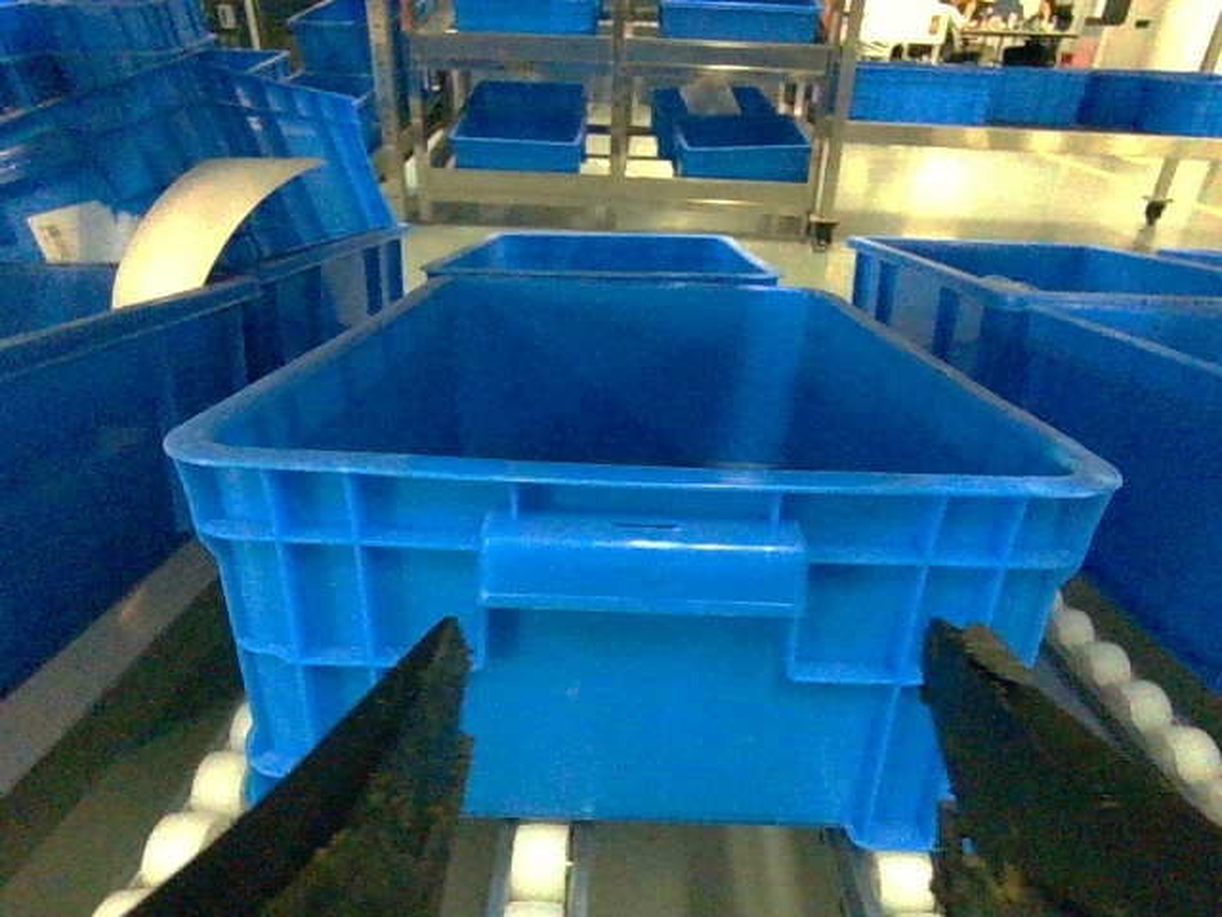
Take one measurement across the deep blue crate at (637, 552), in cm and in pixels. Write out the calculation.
Actual size ≈ 29.1 cm
Opposite edges: (193, 519), (1058, 584)
Size in the image = √((1058 - 193)² + (584 - 519)²) = 867 px
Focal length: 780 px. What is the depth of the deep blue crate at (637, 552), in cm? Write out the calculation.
Depth = focal length · actual size / size in the image = 780 · 29.1 / 867 = 26.2 cm
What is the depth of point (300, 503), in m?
0.246
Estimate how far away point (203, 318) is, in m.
0.536
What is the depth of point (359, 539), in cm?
24.7
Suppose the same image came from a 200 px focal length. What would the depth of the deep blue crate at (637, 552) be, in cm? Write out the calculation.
Depth = focal length · actual size / size in the image = 200 · 29.1 / 867 = 6.7 cm
